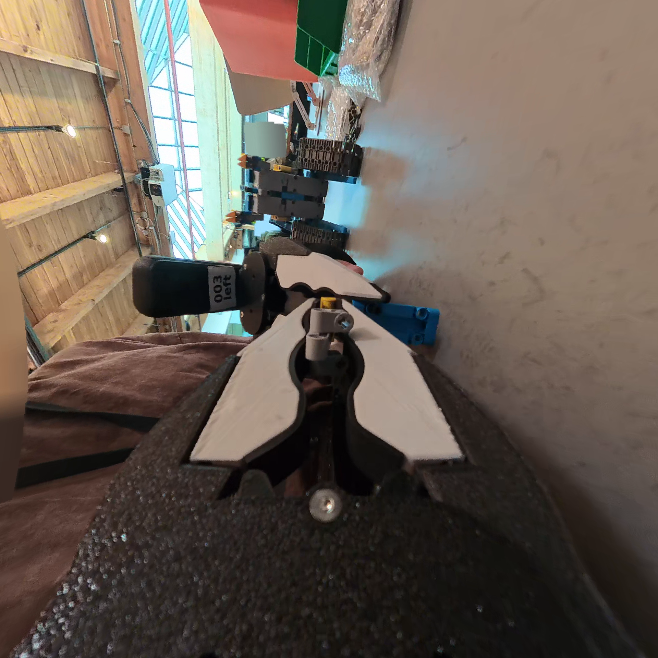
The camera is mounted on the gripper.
What is the distance between the camera and the spot at pixel <240, 24>? In inches, please. A rough figure will do. Reply in plain English.
Estimated at 21 inches.
What is the distance between the camera and the spot at pixel <273, 340>? In inches, please. A rough figure will do. Reply in plain English.
Estimated at 4 inches.
What is the distance between the camera and the spot at pixel <69, 385>? In inches, please. A rough figure will do. Reply in plain English.
Estimated at 12 inches.
